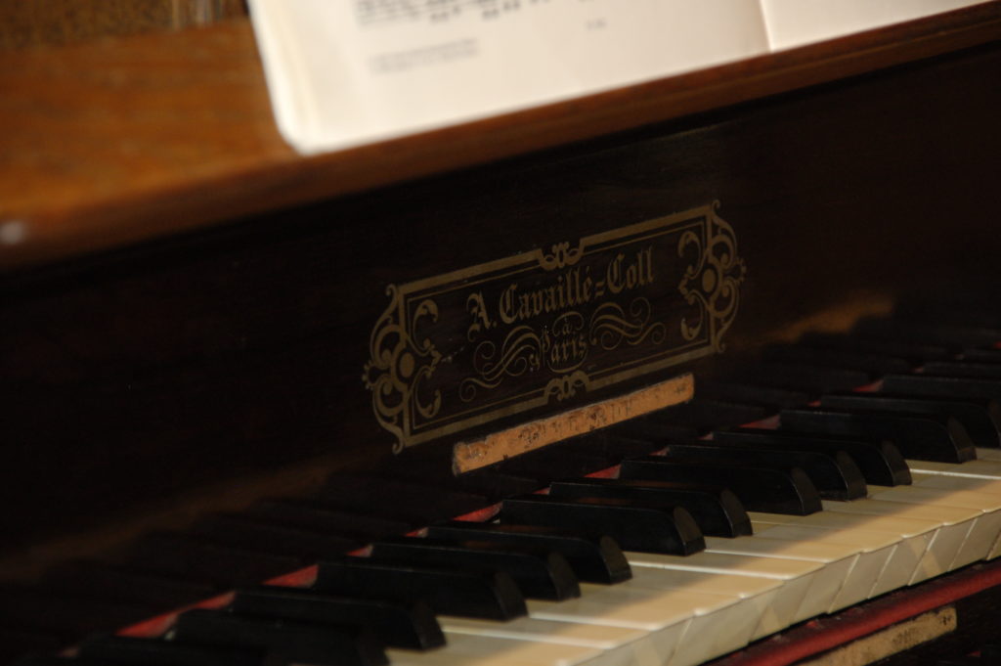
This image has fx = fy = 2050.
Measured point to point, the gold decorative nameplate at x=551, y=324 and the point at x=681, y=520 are 9.8 centimetres apart.
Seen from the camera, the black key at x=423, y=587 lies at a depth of 64.6 centimetres.
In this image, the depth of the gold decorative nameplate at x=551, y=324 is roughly 74.4 centimetres.
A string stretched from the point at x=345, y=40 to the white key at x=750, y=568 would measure 22.2 centimetres.
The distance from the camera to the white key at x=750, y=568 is 66.6 centimetres.
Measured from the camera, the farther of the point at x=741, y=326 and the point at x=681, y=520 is the point at x=741, y=326.
